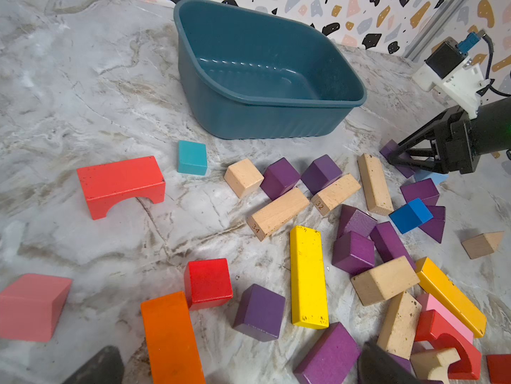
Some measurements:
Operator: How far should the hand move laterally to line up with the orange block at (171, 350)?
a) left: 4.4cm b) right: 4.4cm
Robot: a
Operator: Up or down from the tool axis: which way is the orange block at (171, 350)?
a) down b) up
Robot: a
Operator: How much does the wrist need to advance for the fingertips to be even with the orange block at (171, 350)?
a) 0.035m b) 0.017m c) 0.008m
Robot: a
